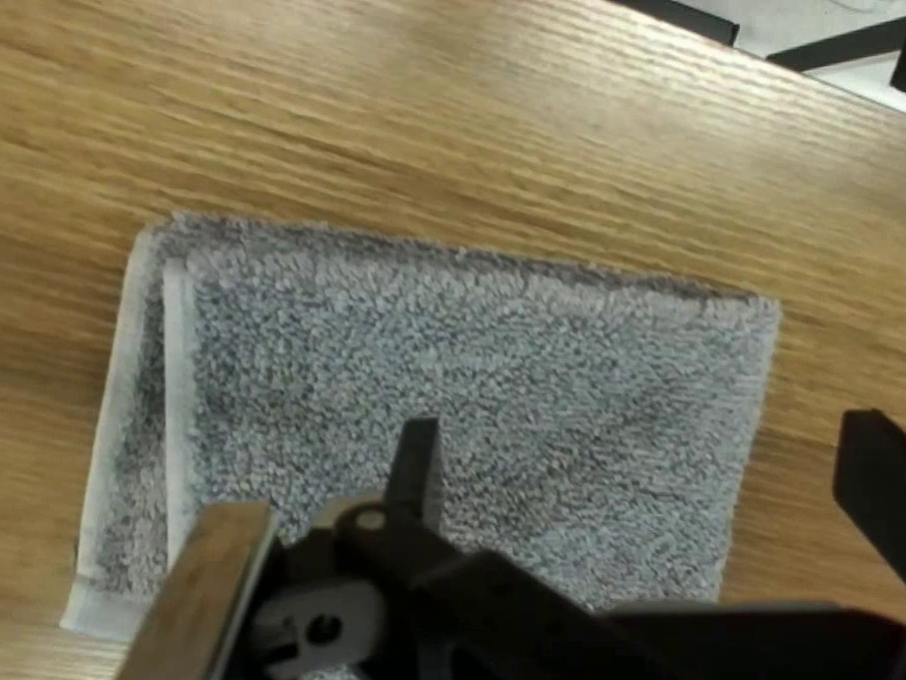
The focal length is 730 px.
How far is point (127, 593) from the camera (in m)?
0.206
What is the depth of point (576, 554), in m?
0.201
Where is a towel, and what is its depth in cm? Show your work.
Location: (311, 331)
Endpoints: (101, 413), (731, 509)
Apparent size = √((731 − 101)² + (509 − 413)²) = 637 px
Real size ≈ 17.3 cm
Depth = focal length × real size ÷ apparent size = 730 × 17.3 ÷ 637 = 19.8 cm
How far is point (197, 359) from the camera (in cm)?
18.2
